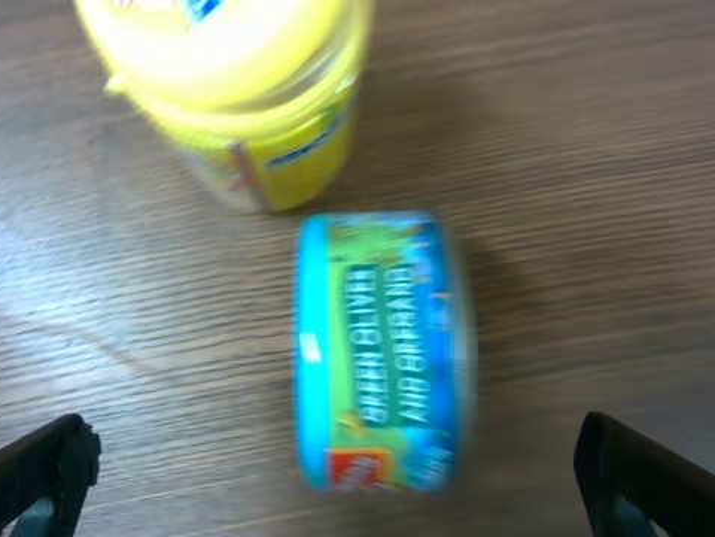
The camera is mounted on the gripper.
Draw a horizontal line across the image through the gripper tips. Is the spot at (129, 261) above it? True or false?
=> True.
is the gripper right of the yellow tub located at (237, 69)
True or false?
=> True.
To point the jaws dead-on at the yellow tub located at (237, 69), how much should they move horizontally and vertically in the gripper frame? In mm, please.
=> Left by 17 mm, up by 66 mm.
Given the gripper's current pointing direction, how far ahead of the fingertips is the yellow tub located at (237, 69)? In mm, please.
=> 22 mm.
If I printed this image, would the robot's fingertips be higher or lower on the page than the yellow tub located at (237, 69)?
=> Lower.
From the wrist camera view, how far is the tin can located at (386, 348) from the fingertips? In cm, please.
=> 2 cm.
